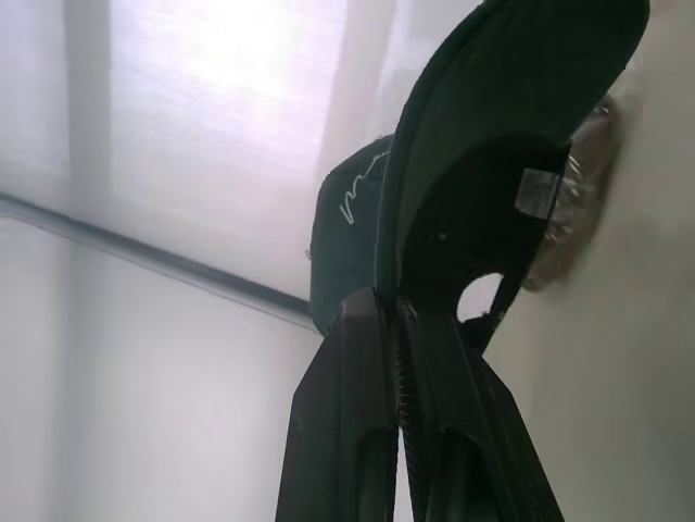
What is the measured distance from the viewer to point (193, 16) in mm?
776

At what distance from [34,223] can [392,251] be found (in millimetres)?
1232

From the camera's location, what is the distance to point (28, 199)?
3.394 feet

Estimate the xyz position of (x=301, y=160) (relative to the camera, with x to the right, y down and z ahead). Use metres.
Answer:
(-0.095, -0.208, 0.874)

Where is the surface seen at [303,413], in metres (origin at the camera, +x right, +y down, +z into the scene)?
(-0.007, 0.023, 0.065)

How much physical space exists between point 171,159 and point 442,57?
3.071ft

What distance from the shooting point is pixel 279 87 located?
814 mm

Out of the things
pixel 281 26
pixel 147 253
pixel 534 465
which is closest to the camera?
pixel 534 465

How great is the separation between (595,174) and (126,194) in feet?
3.075

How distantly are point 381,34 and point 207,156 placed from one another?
16.74 inches

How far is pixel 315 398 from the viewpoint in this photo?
0.066 meters

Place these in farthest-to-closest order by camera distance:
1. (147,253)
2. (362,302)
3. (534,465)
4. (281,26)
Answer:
1. (147,253)
2. (281,26)
3. (362,302)
4. (534,465)

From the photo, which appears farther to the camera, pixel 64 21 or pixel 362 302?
pixel 64 21

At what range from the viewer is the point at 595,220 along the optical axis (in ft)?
1.318

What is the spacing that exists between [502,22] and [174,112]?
904mm

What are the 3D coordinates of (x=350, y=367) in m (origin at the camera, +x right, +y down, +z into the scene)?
(0.000, 0.017, 0.069)

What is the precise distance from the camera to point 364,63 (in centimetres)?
76.8

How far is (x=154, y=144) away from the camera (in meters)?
0.907

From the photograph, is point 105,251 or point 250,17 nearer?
point 250,17

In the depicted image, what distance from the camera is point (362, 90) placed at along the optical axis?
79.2 cm

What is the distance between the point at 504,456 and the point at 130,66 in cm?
99.2

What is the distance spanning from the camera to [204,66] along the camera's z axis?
32.26 inches

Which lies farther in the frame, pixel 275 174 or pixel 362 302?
pixel 275 174
